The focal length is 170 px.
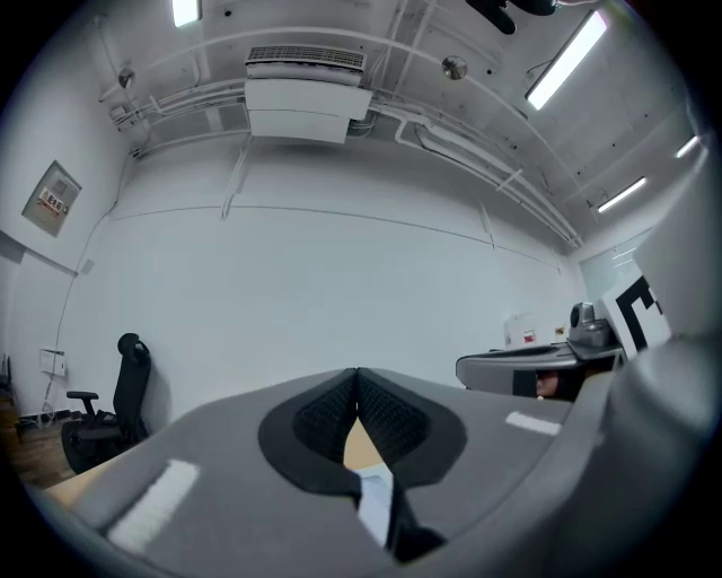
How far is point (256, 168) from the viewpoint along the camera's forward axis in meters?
1.219

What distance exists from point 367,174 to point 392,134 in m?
0.774

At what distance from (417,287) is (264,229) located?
1161 mm

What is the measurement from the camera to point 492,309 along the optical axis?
136.3cm

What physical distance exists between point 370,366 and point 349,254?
73.7 cm

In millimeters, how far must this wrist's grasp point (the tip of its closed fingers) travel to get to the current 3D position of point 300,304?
932

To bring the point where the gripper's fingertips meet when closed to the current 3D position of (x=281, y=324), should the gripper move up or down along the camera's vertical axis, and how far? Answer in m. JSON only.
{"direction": "down", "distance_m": 0.164}

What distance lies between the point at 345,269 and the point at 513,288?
1955 millimetres

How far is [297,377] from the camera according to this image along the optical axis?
0.857m

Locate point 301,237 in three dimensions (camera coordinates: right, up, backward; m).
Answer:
(-0.373, 0.333, -1.098)

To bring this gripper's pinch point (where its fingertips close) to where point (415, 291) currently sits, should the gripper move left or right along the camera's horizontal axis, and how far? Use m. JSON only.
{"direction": "right", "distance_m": 0.419}

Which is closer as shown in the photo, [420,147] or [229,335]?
[229,335]

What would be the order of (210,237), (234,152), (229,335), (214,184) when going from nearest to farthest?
(229,335), (210,237), (214,184), (234,152)

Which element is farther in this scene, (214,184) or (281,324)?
(214,184)

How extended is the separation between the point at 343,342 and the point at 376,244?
0.725 meters

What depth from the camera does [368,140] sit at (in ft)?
5.284

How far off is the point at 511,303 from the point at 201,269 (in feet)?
9.125

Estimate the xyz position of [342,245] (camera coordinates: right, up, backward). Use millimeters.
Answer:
(-100, 286, -1155)

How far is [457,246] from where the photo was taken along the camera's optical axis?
1.457 m

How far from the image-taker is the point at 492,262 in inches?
61.19

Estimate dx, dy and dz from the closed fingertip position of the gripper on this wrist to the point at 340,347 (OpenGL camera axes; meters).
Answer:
(-0.106, -0.303, -0.855)

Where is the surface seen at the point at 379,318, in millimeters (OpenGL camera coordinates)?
(146, -207, -1070)

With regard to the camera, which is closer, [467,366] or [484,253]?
[467,366]

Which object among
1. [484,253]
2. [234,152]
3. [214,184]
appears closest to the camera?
[214,184]

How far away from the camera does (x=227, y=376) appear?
0.755m

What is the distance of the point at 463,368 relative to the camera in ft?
0.370

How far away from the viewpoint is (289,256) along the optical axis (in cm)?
104.0
